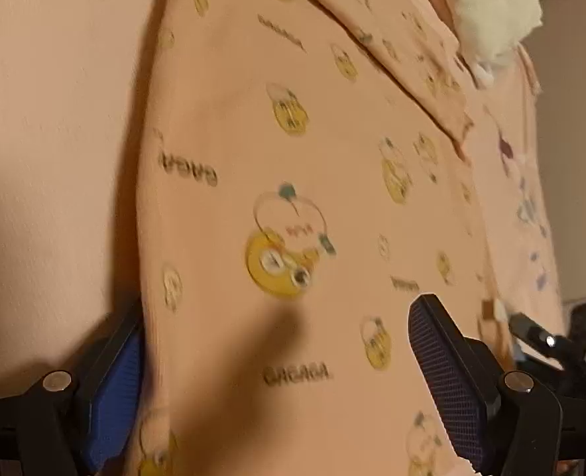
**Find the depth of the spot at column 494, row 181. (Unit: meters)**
Looks like 0.479 m.

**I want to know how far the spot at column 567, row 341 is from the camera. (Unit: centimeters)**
Roughly 27.6 cm from the viewpoint.

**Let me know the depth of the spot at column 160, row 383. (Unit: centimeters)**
Close to 9.9 cm.

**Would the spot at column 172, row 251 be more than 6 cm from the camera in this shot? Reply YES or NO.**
YES

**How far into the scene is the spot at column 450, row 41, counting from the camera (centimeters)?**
49.2 cm or so.

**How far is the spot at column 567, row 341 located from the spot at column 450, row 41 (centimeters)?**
The distance is about 42.2 cm.

